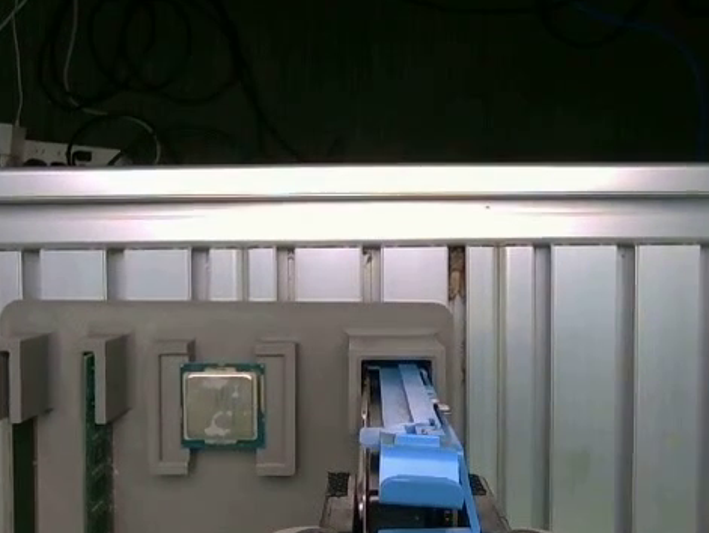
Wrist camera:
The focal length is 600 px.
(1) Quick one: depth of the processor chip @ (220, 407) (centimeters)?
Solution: 26.0
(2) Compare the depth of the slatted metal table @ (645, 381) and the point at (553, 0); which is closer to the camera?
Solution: slatted metal table @ (645, 381)
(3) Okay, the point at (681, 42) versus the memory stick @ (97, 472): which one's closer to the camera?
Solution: memory stick @ (97, 472)
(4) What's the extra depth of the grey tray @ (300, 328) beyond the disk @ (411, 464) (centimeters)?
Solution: 13.8
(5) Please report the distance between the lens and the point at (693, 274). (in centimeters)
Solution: 27.6
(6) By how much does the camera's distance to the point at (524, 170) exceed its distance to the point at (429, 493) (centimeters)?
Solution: 15.1
